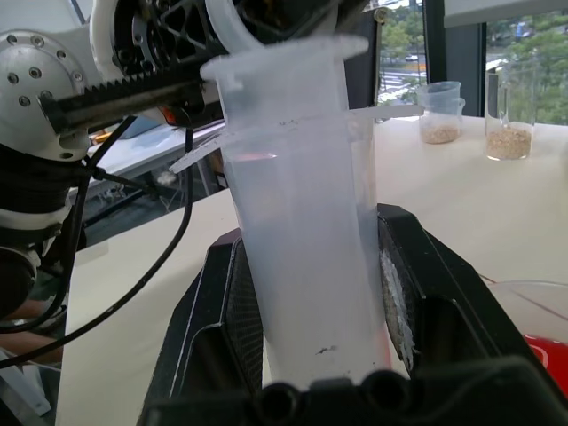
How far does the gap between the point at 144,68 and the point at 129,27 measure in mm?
15

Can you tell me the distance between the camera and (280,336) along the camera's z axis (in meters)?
0.08

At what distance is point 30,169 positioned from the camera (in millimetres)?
197

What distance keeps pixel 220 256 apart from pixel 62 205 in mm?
203

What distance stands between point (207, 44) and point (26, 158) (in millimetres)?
152

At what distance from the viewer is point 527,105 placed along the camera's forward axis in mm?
464

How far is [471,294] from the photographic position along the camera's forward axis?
0.06 metres

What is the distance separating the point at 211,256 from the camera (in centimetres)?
7.8

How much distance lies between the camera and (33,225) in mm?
223

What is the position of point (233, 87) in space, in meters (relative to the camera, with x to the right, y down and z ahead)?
(-0.010, -0.027, 0.075)

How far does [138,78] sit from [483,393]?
0.11 metres

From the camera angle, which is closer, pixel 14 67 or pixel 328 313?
pixel 328 313

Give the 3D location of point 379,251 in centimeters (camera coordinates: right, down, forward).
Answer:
(2.3, 0.9, 8.0)

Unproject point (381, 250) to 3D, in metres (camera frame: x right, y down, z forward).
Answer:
(0.024, 0.009, 0.080)

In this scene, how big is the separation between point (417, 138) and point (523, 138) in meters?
0.18

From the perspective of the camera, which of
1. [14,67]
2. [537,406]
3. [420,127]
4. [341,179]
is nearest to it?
[537,406]

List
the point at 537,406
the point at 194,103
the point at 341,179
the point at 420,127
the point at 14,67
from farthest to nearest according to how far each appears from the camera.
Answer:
the point at 420,127
the point at 14,67
the point at 194,103
the point at 341,179
the point at 537,406

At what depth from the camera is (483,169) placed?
0.50 meters

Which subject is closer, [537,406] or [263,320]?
[537,406]

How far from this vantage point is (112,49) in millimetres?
124

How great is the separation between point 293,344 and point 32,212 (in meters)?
0.21

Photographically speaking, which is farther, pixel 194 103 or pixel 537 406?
pixel 194 103

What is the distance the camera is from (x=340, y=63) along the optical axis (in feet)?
0.24
